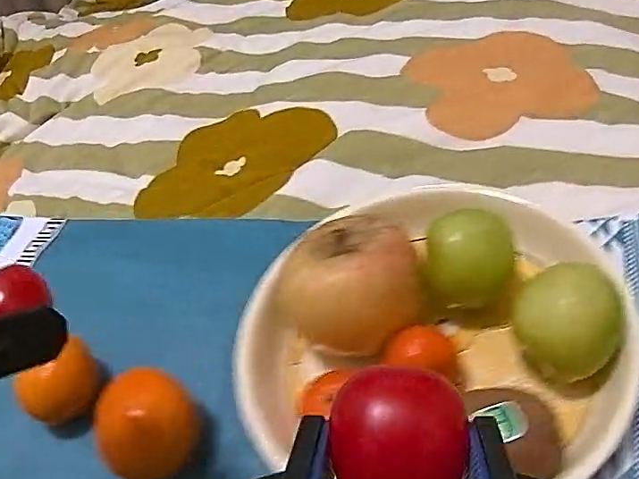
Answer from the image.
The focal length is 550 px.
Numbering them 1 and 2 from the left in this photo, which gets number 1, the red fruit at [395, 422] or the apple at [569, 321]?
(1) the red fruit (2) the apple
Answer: (1)
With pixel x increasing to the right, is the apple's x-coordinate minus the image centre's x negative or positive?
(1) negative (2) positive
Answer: (2)
